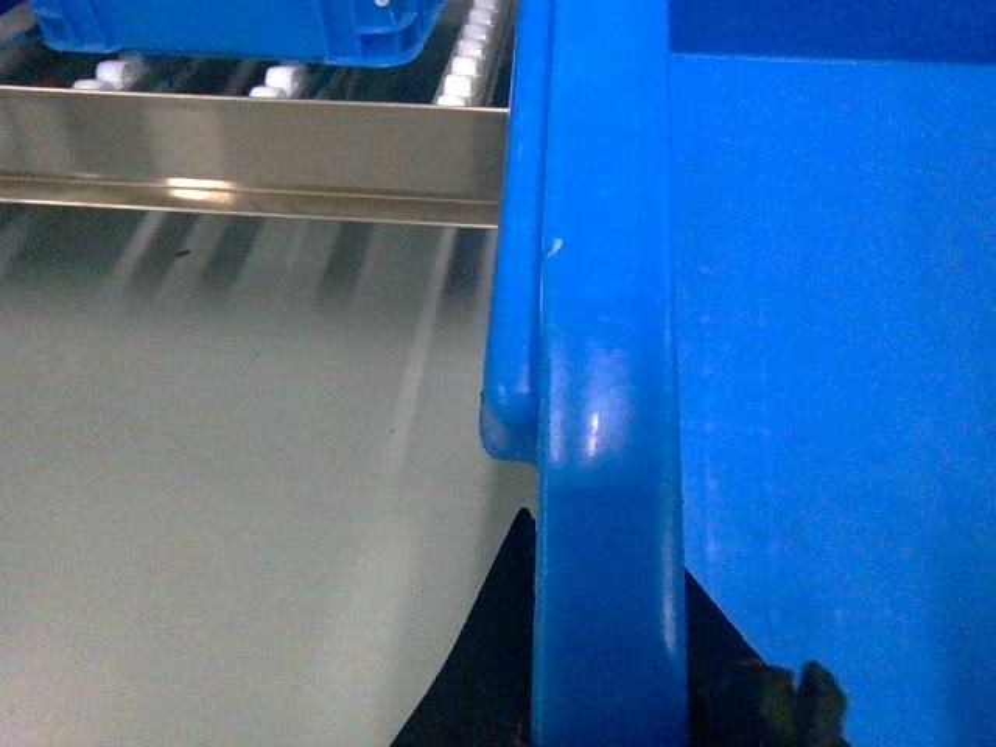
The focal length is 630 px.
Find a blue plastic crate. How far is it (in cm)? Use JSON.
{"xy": [340, 31], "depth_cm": 52.0}
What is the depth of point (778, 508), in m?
0.219
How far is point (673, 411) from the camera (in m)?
0.067
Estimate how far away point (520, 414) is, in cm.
7.2
